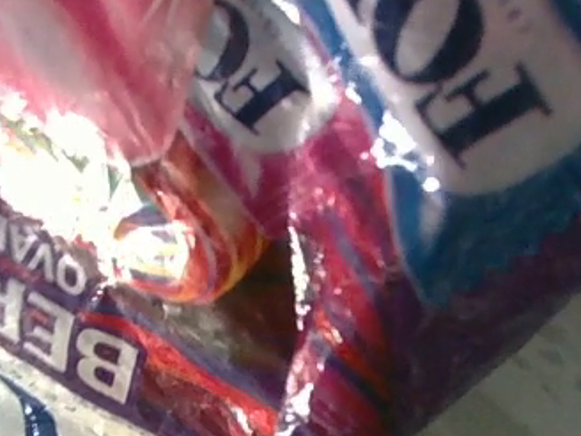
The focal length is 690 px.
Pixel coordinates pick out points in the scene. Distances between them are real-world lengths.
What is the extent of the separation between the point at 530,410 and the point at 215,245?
4.9 centimetres

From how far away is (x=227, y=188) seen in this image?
64 mm

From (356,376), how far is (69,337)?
38mm

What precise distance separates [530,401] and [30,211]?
0.215 feet

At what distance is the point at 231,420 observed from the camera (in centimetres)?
7.7

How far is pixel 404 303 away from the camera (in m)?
0.06

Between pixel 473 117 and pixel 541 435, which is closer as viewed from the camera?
pixel 473 117

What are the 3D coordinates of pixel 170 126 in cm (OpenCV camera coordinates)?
(-1.1, -0.8, 6.4)

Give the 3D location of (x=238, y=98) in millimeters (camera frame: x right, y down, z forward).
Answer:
(-5, -10, 61)

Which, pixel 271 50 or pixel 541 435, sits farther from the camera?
pixel 541 435

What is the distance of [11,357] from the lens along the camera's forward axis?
86mm

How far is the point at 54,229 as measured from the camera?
0.07 m

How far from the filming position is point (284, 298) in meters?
0.07

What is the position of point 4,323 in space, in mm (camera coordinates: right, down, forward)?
(-36, 13, 83)

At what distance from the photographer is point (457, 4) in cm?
5.3

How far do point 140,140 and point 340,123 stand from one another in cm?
2.0

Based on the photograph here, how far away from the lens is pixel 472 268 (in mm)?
56

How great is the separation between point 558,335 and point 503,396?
0.01m

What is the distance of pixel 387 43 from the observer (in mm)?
54

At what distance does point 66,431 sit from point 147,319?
2.7 cm
